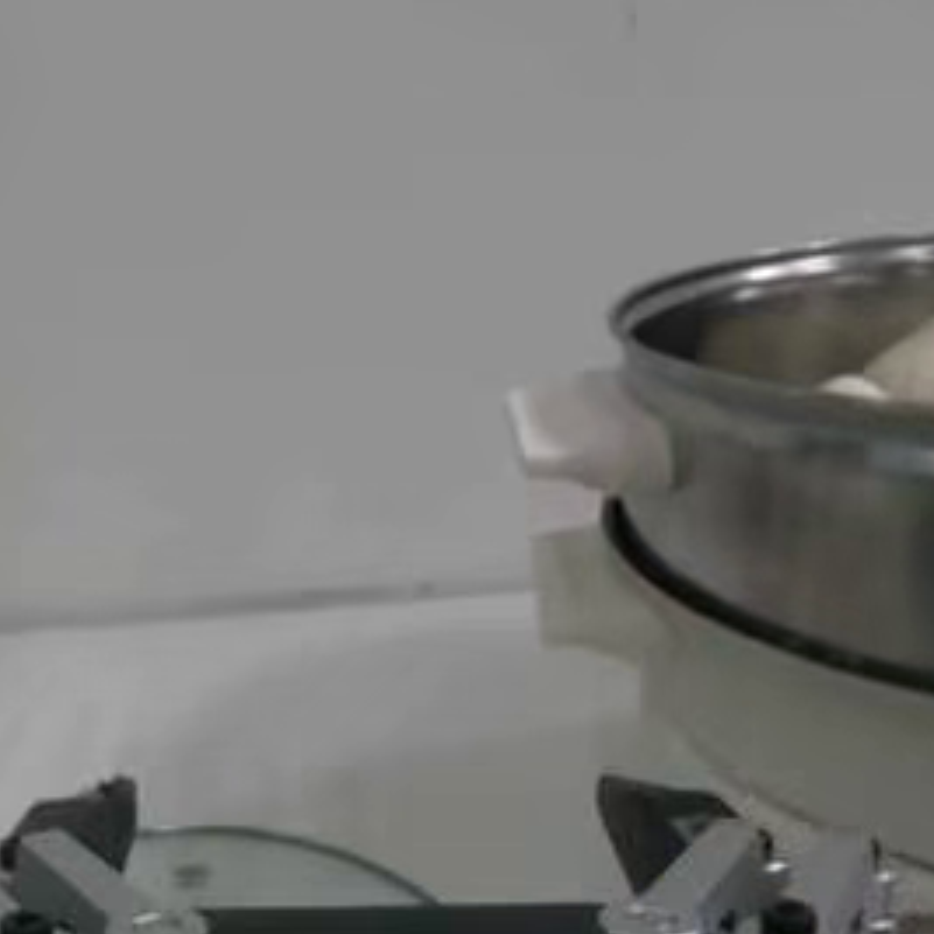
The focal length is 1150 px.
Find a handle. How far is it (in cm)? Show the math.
Location: (592, 439)
Opposite edges: (515, 432), (666, 432)
Span in pixels = 666 - 515 = 151 px
Physical span ≈ 4.7 cm
Distance from the camera = focal length × physical span / span in pixels = 1150 × 4.7 / 151 = 35.8 cm
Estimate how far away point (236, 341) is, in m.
0.675
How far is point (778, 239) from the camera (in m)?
0.645
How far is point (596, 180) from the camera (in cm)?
63.7
